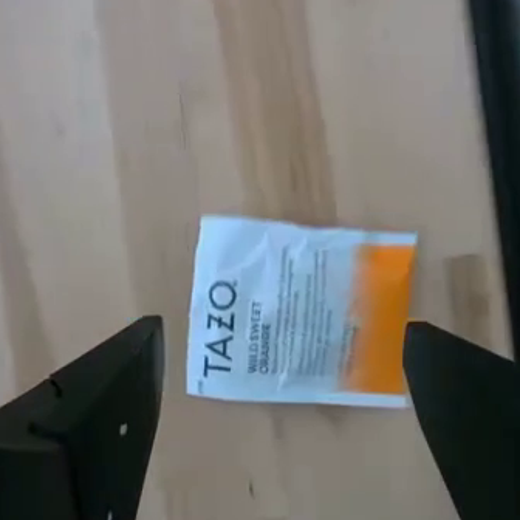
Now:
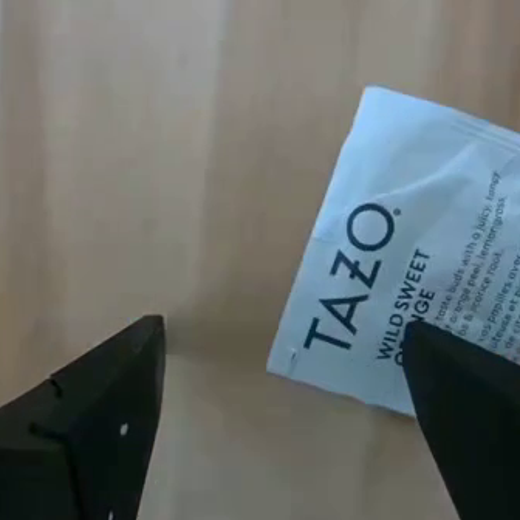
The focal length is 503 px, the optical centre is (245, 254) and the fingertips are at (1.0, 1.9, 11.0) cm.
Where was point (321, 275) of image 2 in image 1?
[202, 330]
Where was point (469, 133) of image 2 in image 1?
[263, 230]
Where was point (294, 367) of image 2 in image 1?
[202, 389]
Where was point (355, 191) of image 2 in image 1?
[209, 276]
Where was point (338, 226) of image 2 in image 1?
[204, 299]
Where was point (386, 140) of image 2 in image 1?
[220, 243]
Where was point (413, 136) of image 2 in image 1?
[234, 238]
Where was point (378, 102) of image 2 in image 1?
[210, 224]
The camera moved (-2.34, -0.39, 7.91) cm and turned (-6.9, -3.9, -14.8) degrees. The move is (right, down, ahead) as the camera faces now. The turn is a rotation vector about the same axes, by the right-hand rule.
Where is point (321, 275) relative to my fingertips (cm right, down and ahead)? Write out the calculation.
Same point in image 1: (202, 330)
Lens distortion: small
Without the rotation = (202, 330) rotated by (6.9, 3.9, 14.8) degrees = (226, 260)
Disparity in x = 226 - 321 = -95 px
Pixels from centre = 226 - 245 = -19 px
Depth = (focal length * move right - pixels from centre * move ahead) / disparity = (503 * (-2.34) - (-19) * 7.91) / (-95) = (-1177.02 - (-150.29)) / (-95) = -1026.73 / (-95) = 10.8 cm
Right of the camera = (x - centre x) * depth / focal length = (321 - 245) * 10.8 / 503 = 1.6 cm
Down from the camera = (y - centre y) * depth / focal length = (275 - 254) * 10.8 / 503 = 0.5 cm
From the fingertips = (right, down, depth) - fingertips = (1.6, 0.5, 10.8) - (1.0, 1.9, 11.0) = (0.6, -1.4, -0.2) cm
Between the fingers? maybe
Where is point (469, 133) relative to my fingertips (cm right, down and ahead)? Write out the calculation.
Same point in image 1: (263, 230)
Lens distortion: small
Without the rotation = (263, 230) rotated by (6.9, 3.9, 14.8) degrees = (311, 179)
Disparity in x = 311 - 469 = -158 px
Pixels from centre = 311 - 245 = 66 px
Depth = (focal length * move right - pixels from centre * move ahead) / disparity = (503 * (-2.34) - 66 * 7.91) / (-158) = (-1177.02 - 522.06) / (-158) = -1699.08 / (-158) = 10.8 cm
Right of the camera = (x - centre x) * depth / focal length = (469 - 245) * 10.8 / 503 = 4.8 cm
Down from the camera = (y - centre y) * depth / focal length = (133 - 254) * 10.8 / 503 = -2.6 cm
From the fingertips = (right, down, depth) - fingertips = (4.8, -2.6, 10.8) - (1.0, 1.9, 11.0) = (3.8, -4.5, -0.2) cm
Between the fingers? no
